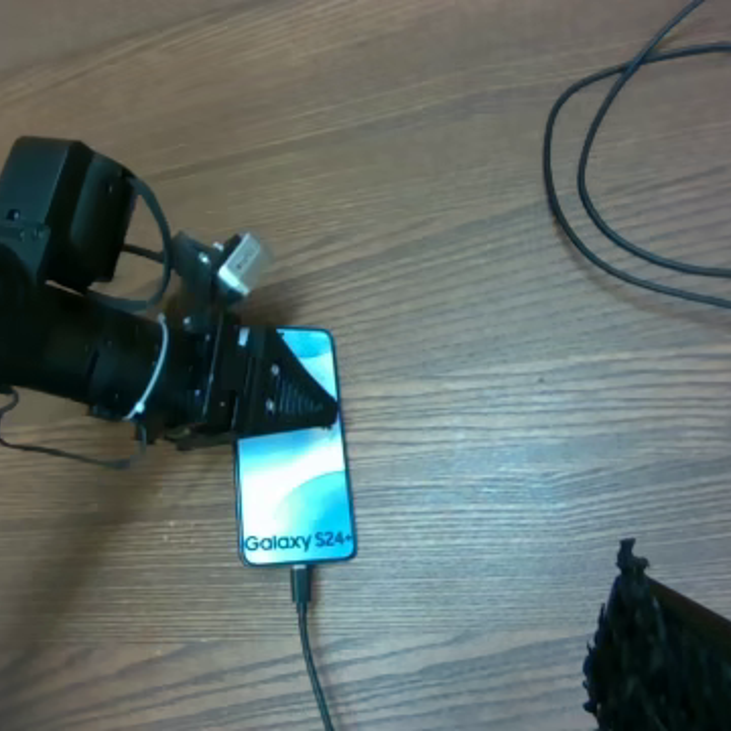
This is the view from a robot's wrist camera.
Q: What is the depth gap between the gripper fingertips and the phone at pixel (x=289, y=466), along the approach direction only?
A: about 30 centimetres
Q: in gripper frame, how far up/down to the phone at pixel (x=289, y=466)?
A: 18 centimetres down
